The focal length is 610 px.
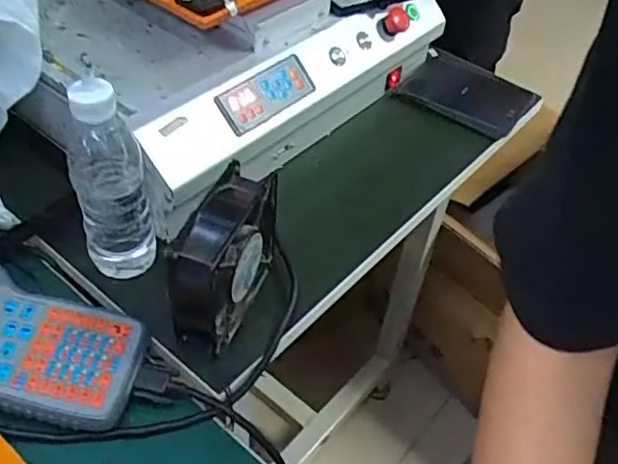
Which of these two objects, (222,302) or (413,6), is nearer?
(222,302)

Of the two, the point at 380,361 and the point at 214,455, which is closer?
the point at 214,455

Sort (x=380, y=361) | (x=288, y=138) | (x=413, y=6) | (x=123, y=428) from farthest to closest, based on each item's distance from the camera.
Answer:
(x=380, y=361) > (x=413, y=6) > (x=288, y=138) > (x=123, y=428)

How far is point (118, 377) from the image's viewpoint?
0.476 m

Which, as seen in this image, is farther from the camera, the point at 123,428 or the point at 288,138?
the point at 288,138

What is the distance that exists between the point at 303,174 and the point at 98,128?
283 mm

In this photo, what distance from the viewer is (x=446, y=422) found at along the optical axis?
4.250ft

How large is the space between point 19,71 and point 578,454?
1.907 ft

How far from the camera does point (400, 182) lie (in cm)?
70.7

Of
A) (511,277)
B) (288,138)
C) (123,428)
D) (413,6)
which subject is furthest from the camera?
(413,6)

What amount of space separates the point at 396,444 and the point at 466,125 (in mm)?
745

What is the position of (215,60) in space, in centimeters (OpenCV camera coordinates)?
(-9.2, -16.8, 60.2)

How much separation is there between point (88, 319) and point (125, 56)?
10.44 inches

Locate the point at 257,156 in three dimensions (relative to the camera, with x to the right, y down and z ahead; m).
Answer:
(-0.052, -0.076, 0.622)

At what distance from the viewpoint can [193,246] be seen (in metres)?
0.464

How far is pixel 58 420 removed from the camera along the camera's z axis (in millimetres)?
454

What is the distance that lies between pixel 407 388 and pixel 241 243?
39.63 inches

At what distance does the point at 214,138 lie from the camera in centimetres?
57.3

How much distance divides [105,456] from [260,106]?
0.338 meters

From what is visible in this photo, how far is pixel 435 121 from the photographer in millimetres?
787

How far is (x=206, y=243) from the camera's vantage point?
0.466m

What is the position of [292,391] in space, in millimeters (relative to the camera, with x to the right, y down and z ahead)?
(-30, 291, 1121)

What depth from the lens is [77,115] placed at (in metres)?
0.447
